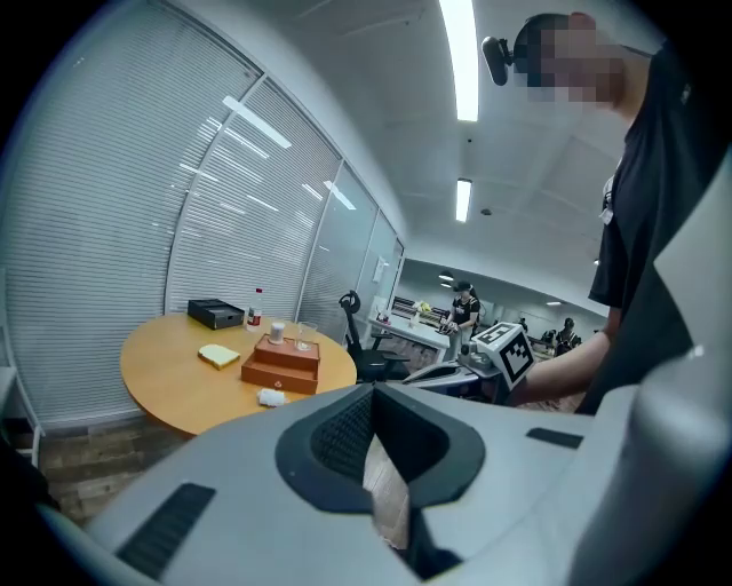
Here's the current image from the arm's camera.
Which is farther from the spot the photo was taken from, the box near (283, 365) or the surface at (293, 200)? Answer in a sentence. The farther one is the surface at (293, 200).
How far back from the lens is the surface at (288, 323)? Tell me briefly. Estimated at 1.13 meters.
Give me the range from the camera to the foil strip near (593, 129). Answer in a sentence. I don't see the foil strip anywhere in the frame.
